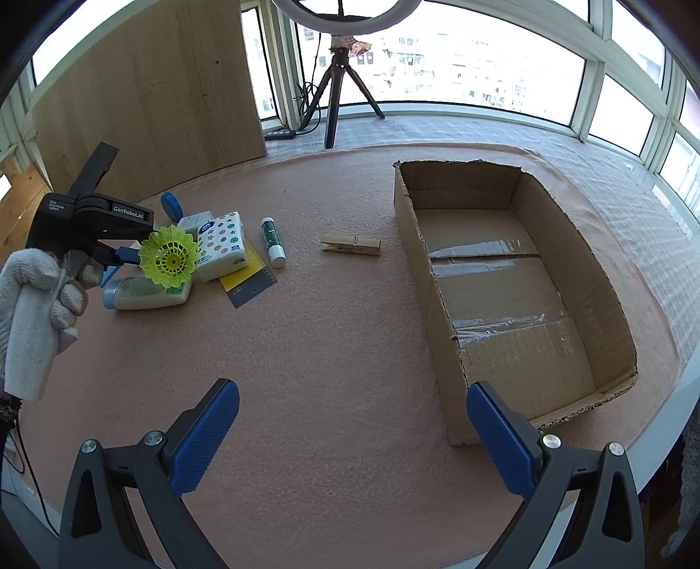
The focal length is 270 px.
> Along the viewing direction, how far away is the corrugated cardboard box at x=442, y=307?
6.1in
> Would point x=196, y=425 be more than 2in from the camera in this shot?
Yes
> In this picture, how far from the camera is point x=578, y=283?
7.6in
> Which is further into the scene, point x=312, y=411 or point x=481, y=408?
Point x=312, y=411
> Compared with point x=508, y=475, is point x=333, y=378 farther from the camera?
Yes
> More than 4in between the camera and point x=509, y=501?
Yes
